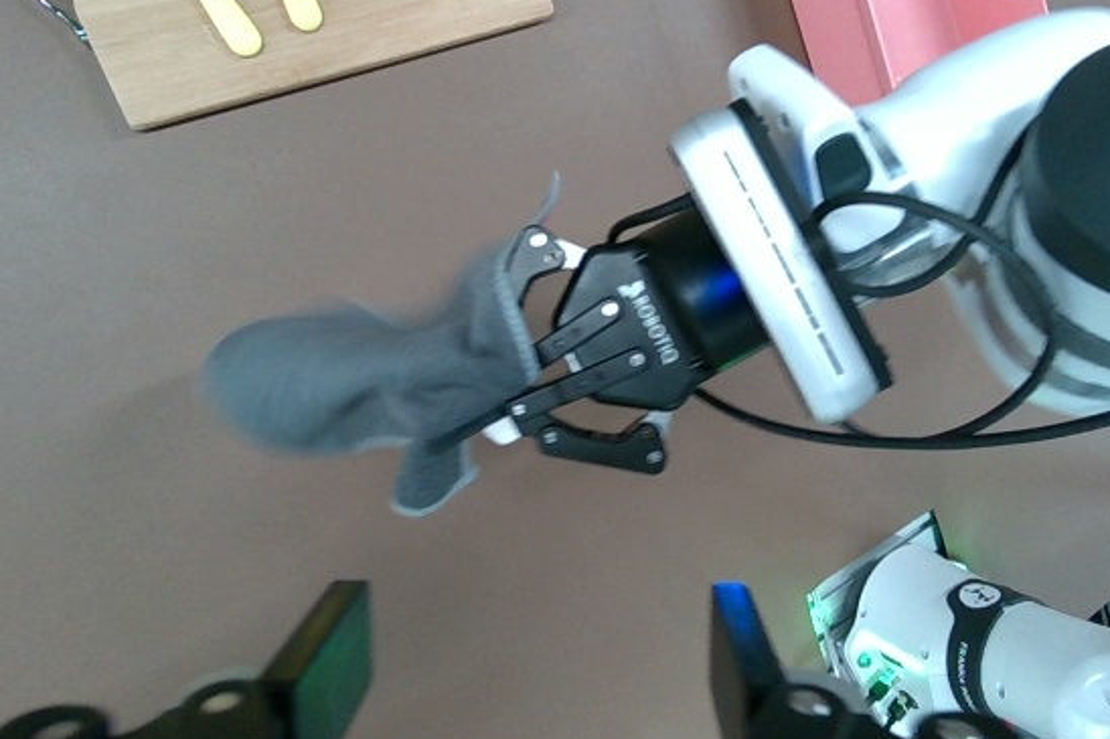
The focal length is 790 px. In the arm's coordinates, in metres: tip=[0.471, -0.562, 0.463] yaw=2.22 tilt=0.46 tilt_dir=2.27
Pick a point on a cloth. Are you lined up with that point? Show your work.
Cloth: pixel (343, 379)
Where the gripper would land: (360, 432)
Offset right in the picture ≈ -0.008 m
Offset up in the picture ≈ 0.026 m
Picture right, in the arm's axes = (cos(yaw), sin(yaw)) = (cos(2.22), sin(2.22)) = (-0.605, 0.797)
Picture up, in the arm's axes = (-sin(yaw), cos(yaw)) = (-0.797, -0.605)
Move = offset right × picture right + offset up × picture up = -0.008 × (-0.605, 0.797) + 0.026 × (-0.797, -0.605) = (-0.016, -0.022) m
New position = tip + move = (0.471, -0.562) + (-0.016, -0.022) = (0.455, -0.584) m
Distance to move = √((-0.016)² + (-0.022)²) = 0.027 m
Lined up (within 0.02 m)? 0.027 ≥ 0.02, so no
